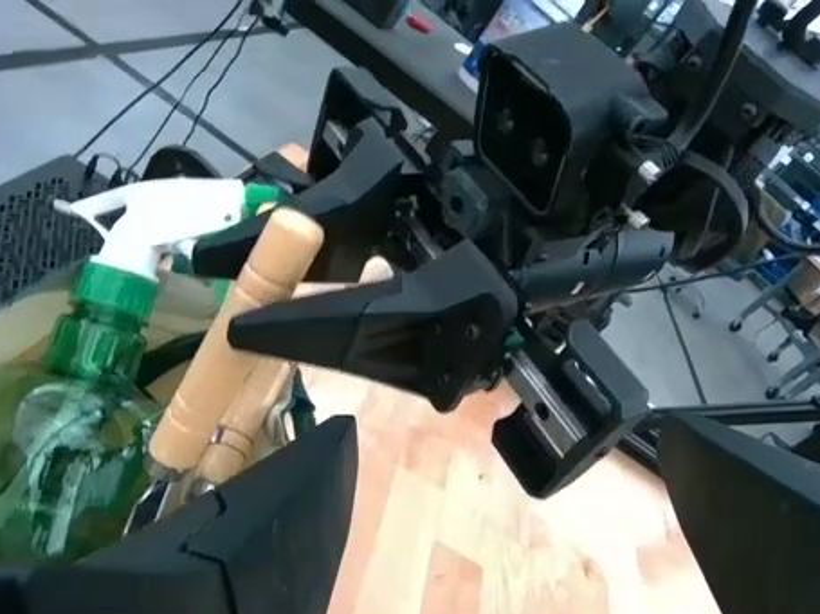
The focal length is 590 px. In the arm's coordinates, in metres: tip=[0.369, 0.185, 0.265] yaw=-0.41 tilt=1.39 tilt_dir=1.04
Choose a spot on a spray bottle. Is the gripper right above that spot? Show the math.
Spray bottle: at (112, 352)
Where the gripper would land: below the picture
Error right in the picture: about -0.089 m
Error up in the picture: about 0.103 m
Picture right, in the arm's axes = (cos(yaw), sin(yaw)) = (cos(-0.41), sin(-0.41)) = (0.917, -0.399)
Picture up, in the arm's axes = (-sin(yaw), cos(yaw)) = (0.399, 0.917)
Move = error right * picture right + error up * picture up = -0.089 * (0.917, -0.399) + 0.103 * (0.399, 0.917) = (-0.041, 0.130) m
Goal = tip + move = (0.369, 0.185) + (-0.041, 0.130) = (0.328, 0.315) m
Distance to move = sqrt((-0.041)^2 + 0.130^2) = 0.136 m
Lined up (within 0.02 m)? 0.136 >= 0.02, so no
